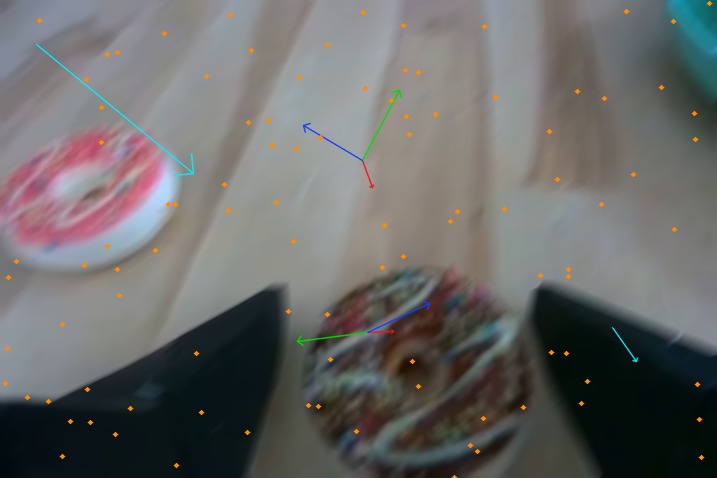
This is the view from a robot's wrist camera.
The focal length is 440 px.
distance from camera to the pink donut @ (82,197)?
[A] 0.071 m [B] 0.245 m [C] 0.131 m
[C]
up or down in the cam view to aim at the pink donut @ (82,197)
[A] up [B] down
[A]
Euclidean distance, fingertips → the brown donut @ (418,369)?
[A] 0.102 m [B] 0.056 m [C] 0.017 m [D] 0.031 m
[C]
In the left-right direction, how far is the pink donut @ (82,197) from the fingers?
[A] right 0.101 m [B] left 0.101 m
[B]
